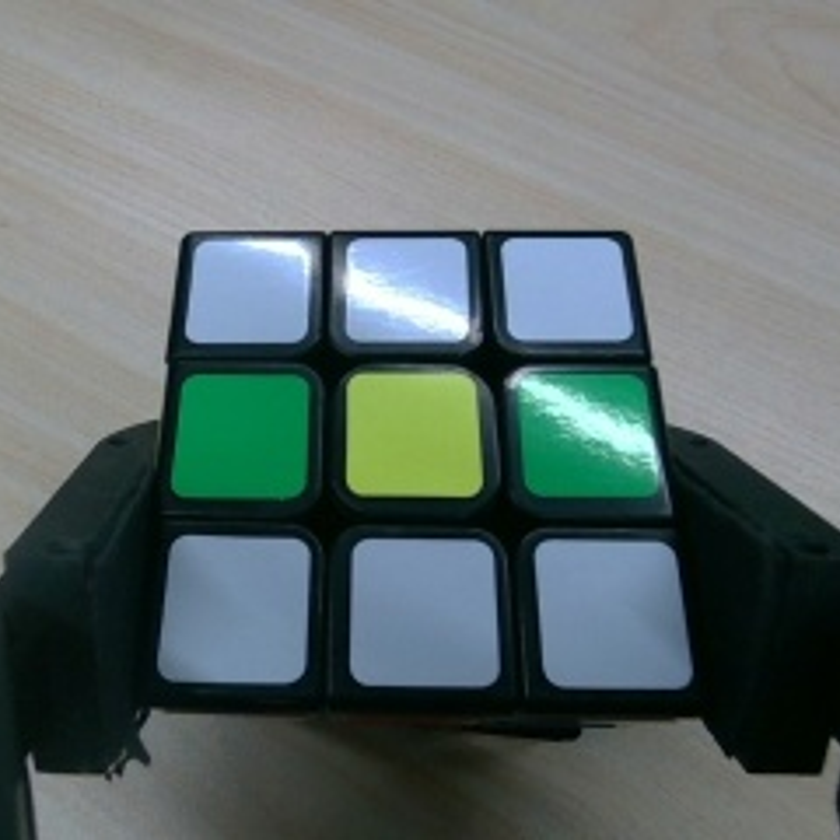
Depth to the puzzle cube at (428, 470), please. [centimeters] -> 7.4
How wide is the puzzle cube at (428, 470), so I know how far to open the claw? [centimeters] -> 5.0
